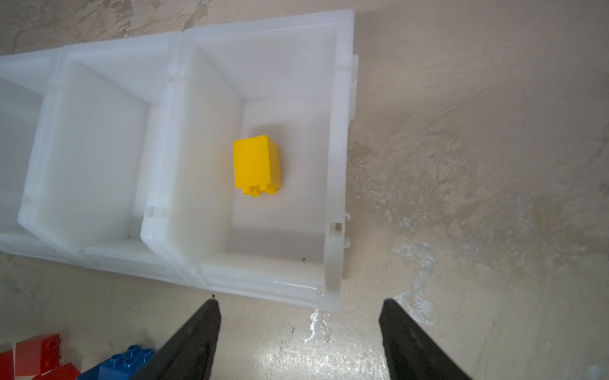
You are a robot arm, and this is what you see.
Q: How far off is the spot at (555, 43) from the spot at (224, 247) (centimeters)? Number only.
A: 31.9
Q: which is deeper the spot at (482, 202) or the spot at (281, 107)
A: spot at (281, 107)
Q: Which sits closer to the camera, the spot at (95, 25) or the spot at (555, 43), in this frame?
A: spot at (555, 43)
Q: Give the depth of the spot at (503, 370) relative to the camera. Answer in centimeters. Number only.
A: 16.0
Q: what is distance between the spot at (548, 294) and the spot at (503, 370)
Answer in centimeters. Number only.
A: 6.0
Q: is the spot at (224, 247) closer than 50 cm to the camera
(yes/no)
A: yes
